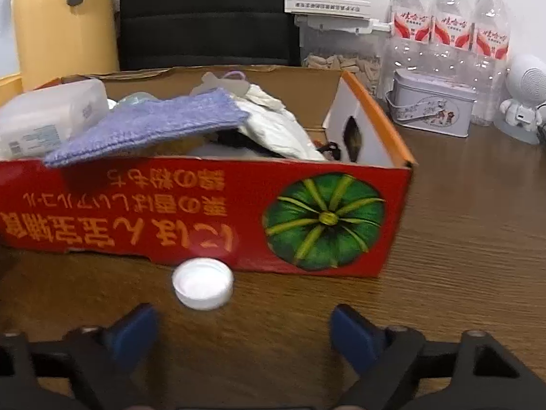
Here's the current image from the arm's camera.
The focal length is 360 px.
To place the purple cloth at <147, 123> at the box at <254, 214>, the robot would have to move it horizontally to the right in the image.
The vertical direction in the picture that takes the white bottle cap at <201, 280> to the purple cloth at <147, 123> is up.
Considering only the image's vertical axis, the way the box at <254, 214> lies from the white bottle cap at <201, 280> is up.
